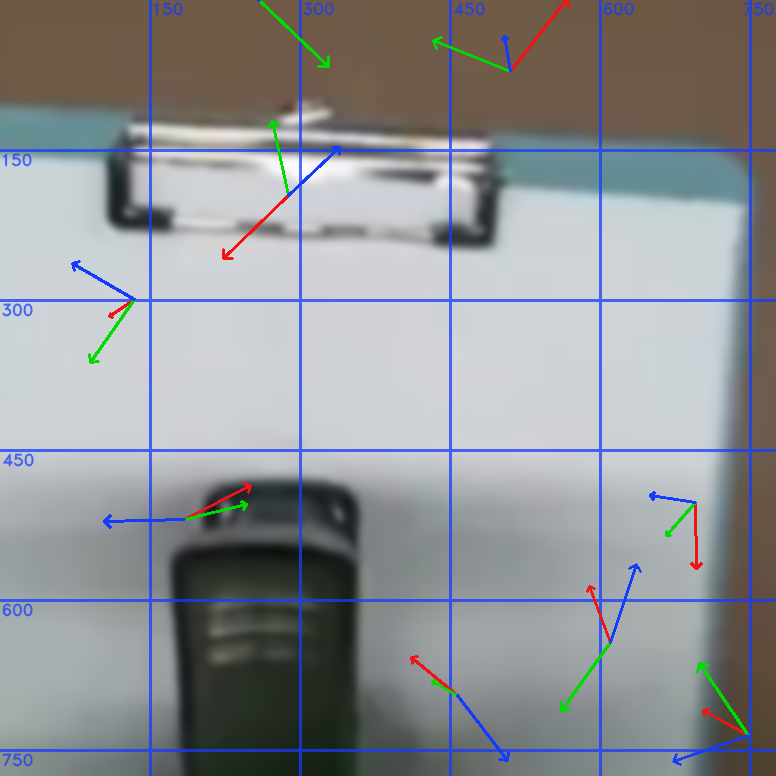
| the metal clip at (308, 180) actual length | 10 centimetres. |
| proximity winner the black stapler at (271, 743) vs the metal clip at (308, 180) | The black stapler. |
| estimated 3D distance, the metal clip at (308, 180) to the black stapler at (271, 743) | 14 centimetres. |
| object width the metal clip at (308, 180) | 3 centimetres. |
